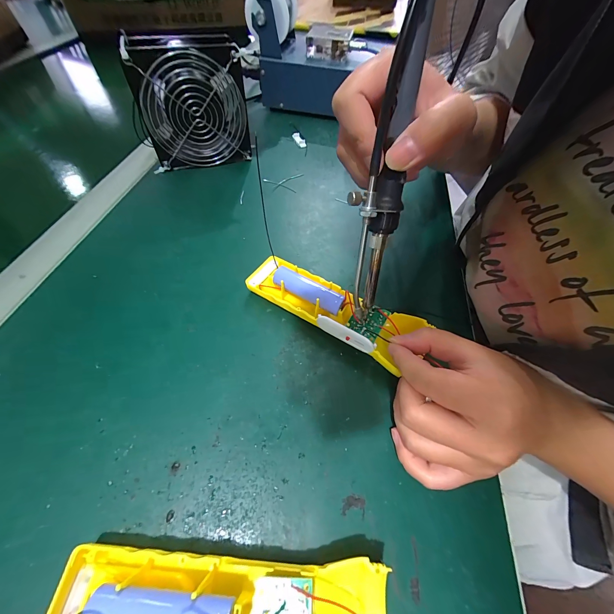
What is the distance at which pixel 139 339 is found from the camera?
0.737 ft

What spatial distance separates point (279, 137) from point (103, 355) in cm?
38.6

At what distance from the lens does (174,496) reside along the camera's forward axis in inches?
6.67

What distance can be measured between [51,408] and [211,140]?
32.8cm

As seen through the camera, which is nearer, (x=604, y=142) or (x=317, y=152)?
(x=604, y=142)

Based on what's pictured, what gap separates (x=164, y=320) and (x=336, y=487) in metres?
0.189

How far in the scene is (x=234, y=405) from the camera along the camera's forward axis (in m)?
0.201

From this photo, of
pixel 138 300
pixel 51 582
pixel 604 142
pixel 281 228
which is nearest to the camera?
pixel 51 582

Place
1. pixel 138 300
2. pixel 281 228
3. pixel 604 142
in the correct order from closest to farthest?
pixel 604 142, pixel 138 300, pixel 281 228

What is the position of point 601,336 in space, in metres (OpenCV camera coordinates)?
(0.180, 0.018, 0.164)

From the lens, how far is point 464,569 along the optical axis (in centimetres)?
15.6

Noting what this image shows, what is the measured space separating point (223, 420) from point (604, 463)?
0.857ft

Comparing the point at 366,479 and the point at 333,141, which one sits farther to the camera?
the point at 333,141

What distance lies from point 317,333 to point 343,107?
0.530 ft

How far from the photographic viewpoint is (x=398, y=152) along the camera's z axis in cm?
14.8

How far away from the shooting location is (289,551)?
0.158 m

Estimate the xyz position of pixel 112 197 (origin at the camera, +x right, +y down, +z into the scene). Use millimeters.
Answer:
(-236, -132, 327)

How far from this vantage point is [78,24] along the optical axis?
594 mm

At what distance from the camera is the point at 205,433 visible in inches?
7.46

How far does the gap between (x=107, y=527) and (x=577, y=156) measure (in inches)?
14.72

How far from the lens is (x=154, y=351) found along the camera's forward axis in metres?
0.221

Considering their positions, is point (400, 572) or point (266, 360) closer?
point (400, 572)

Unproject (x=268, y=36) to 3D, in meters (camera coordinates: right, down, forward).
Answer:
(-0.057, -0.396, 0.394)
